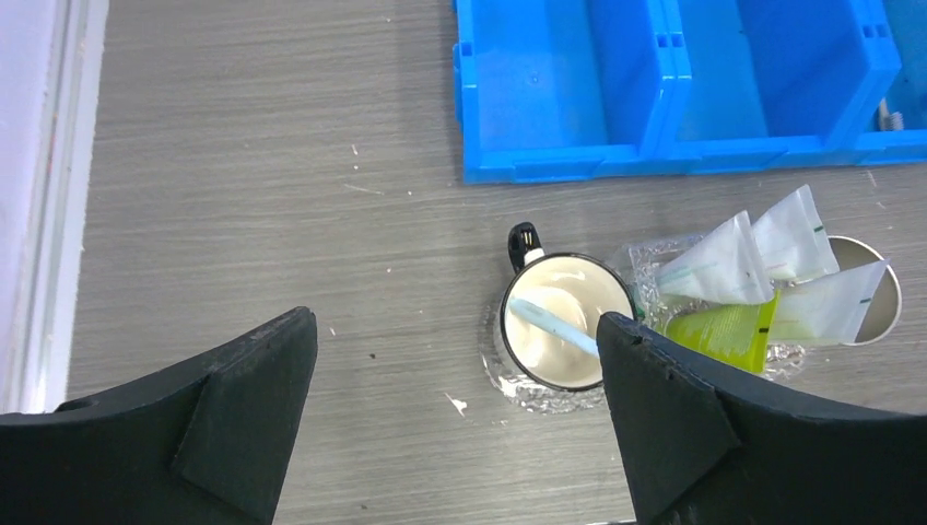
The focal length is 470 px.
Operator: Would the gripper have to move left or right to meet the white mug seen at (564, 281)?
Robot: For the white mug seen at (564, 281), it's right.
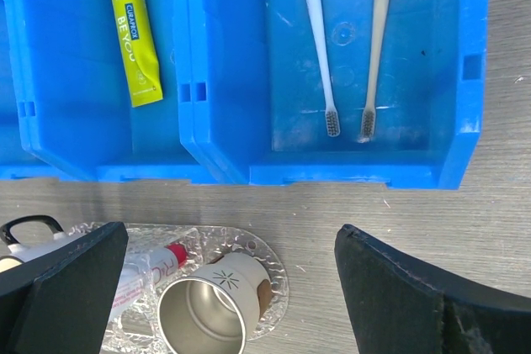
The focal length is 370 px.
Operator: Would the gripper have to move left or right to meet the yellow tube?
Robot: For the yellow tube, it's left.
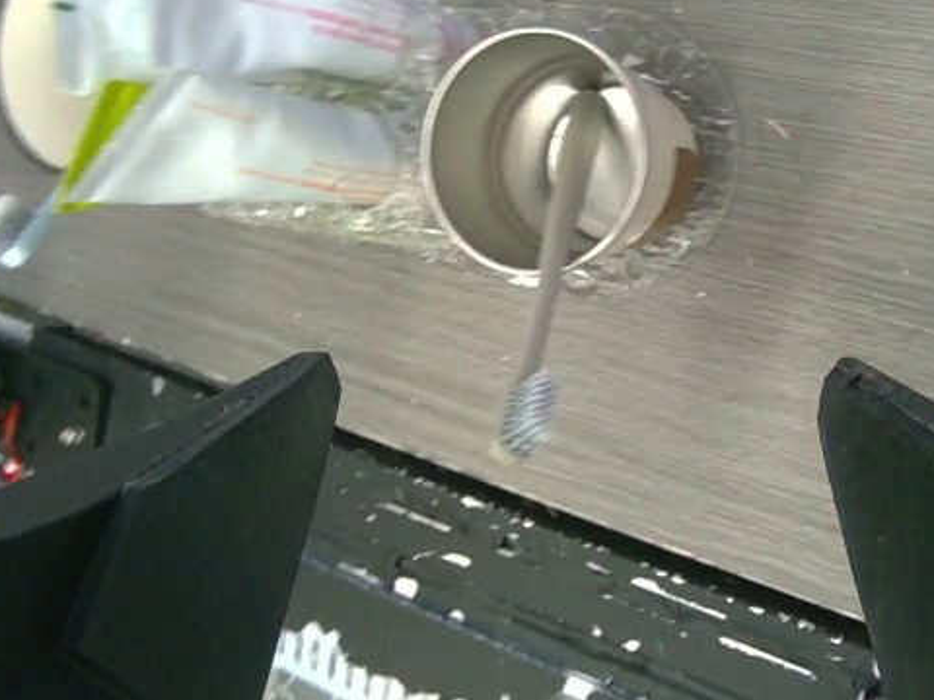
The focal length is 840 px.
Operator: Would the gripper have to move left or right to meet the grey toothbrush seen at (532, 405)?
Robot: For the grey toothbrush seen at (532, 405), it's left.
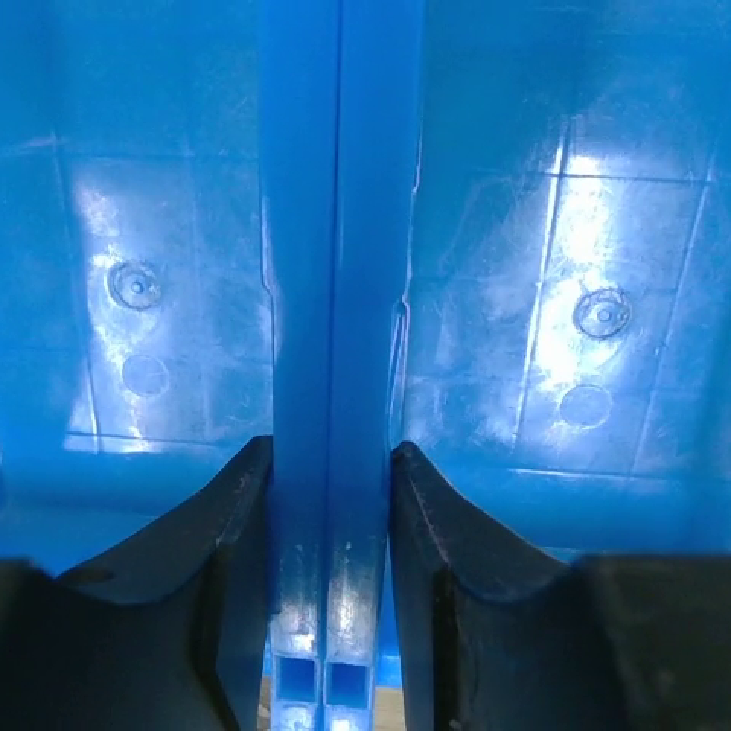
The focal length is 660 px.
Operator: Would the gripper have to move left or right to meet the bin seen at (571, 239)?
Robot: For the bin, it's right.
